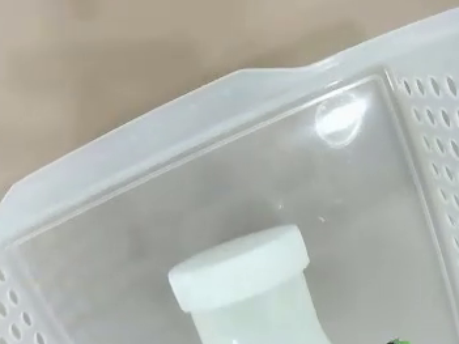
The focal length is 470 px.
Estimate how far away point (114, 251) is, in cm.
20.5
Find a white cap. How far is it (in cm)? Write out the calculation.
Location: (237, 271)
Edge pixels: (174, 292), (305, 246)
Size in the image = sqrt((305 - 174)^2 + (292 - 246)^2) = 139 px
Physical size: about 4.9 cm
Distance from the camera = focal length * physical size / size in the image = 470 * 4.9 / 139 = 16.6 cm
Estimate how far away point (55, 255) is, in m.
0.205
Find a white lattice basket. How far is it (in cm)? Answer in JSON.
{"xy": [385, 147], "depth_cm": 19.1}
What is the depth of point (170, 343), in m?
0.220
